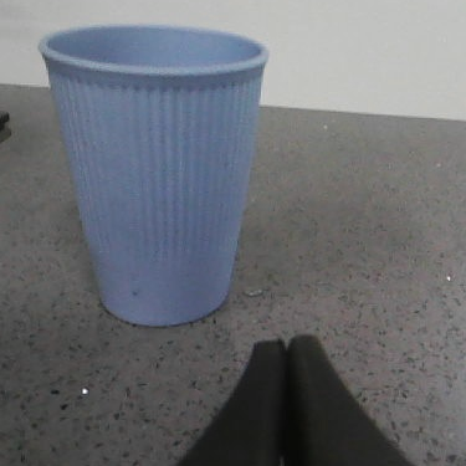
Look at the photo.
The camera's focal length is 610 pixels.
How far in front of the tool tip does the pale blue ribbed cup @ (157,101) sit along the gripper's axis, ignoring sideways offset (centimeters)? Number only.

10.2

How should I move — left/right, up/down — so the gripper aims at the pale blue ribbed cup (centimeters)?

left 4.4, up 3.7

